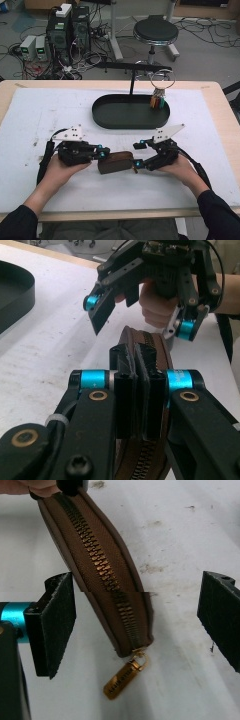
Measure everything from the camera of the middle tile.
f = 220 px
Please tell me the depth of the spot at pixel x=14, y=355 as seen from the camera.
22.5 centimeters
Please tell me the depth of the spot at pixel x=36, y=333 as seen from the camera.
26.0 centimeters
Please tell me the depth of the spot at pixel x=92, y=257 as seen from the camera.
264.1 centimeters
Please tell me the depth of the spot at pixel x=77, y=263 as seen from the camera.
49.4 centimeters
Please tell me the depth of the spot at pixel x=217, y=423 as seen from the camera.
6.2 centimeters
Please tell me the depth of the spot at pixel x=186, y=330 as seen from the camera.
17.7 centimeters
